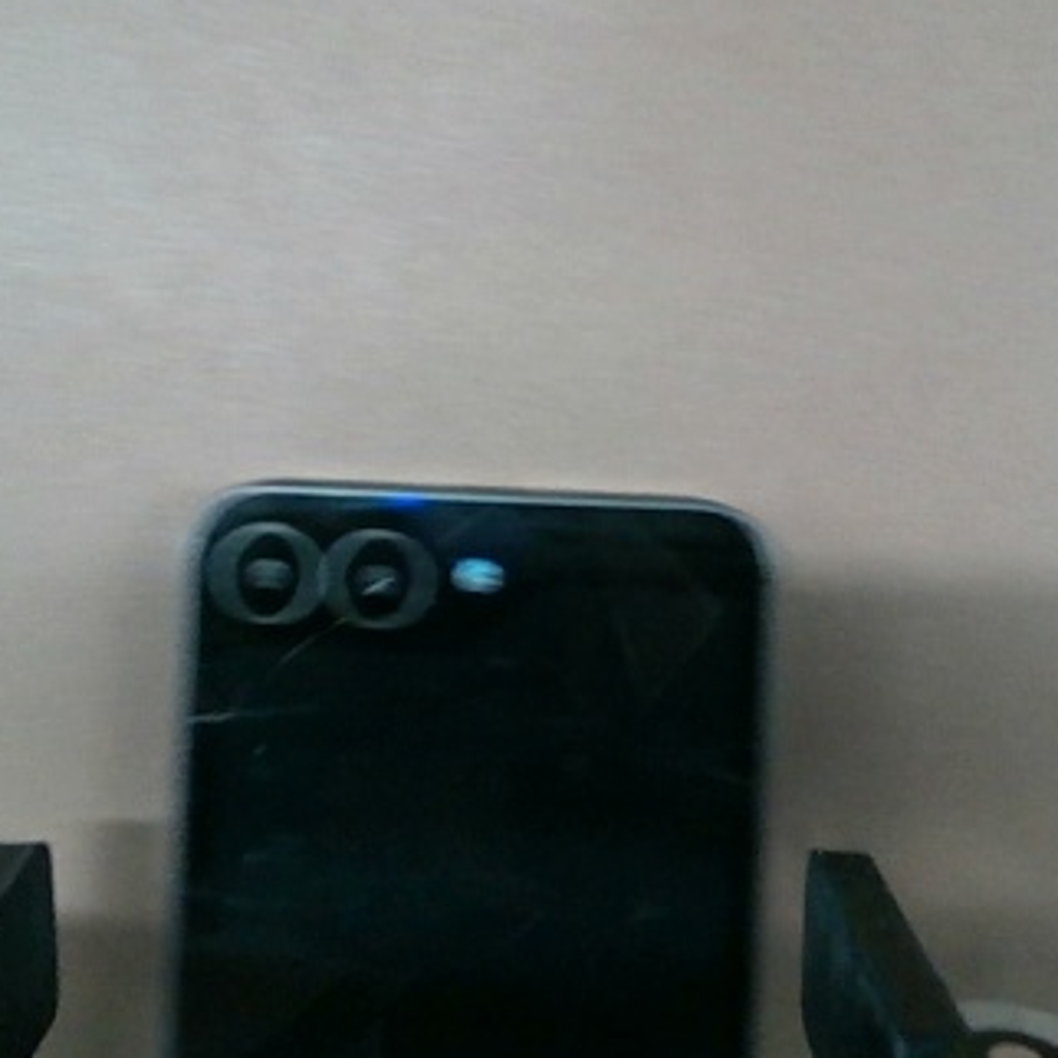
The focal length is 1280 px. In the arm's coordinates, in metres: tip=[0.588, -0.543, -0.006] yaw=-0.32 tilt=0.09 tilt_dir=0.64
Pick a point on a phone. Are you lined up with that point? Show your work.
Phone: at (471, 826)
Spot straight below the gripper: (433, 876)
Gap right in the picture ≈ 0.006 m
Gap up in the picture ≈ 0.010 m
Picture right, in the arm's axes = (cos(yaw), sin(yaw)) = (cos(-0.32), sin(-0.32)) = (0.949, -0.315)
Picture up, in the arm's axes = (-sin(yaw), cos(yaw)) = (0.315, 0.949)
Move = gap right · picture right + gap up · picture up = 0.006 · (0.949, -0.315) + 0.010 · (0.315, 0.949) = (0.009, 0.008) m
Target = tip + move = (0.588, -0.543) + (0.009, 0.008) = (0.597, -0.535) m
Distance to move = √(0.009² + 0.008²) = 0.012 m
Lined up (within 0.02 m)? 0.012 < 0.02, so yes
